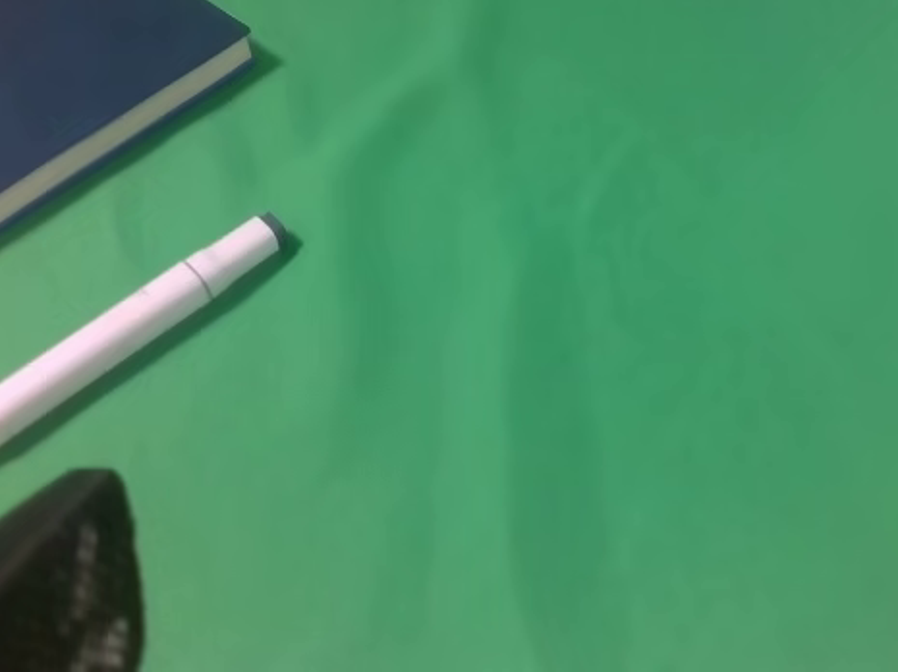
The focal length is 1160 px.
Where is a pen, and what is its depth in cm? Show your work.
Location: (97, 336)
Edges: (81, 329), (108, 369)
Apparent size = sqrt((108 - 81)^2 + (369 - 329)^2) = 48 px
Physical size: about 1.7 cm
Depth = focal length * physical size / apparent size = 1160 * 1.7 / 48 = 41.1 cm
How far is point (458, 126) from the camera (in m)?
0.491
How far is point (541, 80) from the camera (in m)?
0.508
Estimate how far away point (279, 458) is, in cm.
39.0
